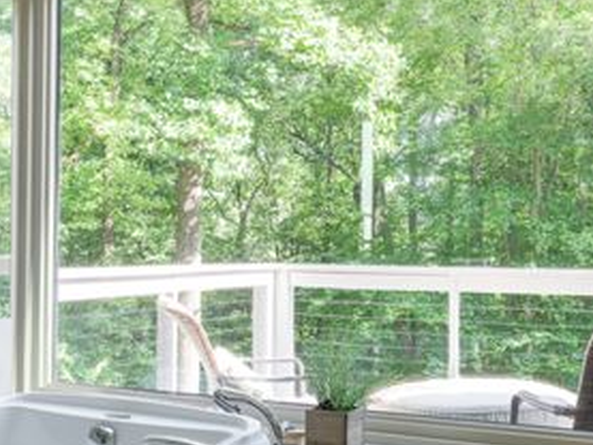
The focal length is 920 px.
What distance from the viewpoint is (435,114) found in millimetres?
2785

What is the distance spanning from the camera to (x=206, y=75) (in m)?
3.29

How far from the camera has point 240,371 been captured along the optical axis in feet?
10.6

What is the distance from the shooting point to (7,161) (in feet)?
11.2

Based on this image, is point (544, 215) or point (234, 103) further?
point (234, 103)

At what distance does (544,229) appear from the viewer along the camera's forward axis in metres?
2.63

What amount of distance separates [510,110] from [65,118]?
170 cm

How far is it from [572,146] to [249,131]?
1.12 m

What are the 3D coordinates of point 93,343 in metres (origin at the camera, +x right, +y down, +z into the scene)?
(-0.76, 0.45, 3.43)

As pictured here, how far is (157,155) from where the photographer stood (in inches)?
133

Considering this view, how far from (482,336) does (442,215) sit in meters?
0.39

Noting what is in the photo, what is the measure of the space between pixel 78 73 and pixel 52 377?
114cm

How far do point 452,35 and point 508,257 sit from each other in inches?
27.0

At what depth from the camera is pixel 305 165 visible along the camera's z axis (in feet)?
10.1

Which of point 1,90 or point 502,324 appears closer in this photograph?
point 502,324

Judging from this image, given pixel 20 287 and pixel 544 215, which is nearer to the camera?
pixel 544 215

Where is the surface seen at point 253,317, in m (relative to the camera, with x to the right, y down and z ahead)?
(-0.15, 0.33, 3.18)

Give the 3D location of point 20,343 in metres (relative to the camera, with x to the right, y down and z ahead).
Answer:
(-1.02, 0.45, 3.42)

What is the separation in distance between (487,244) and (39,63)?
1799 mm

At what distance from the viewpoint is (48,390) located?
3378mm

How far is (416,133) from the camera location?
2.83m
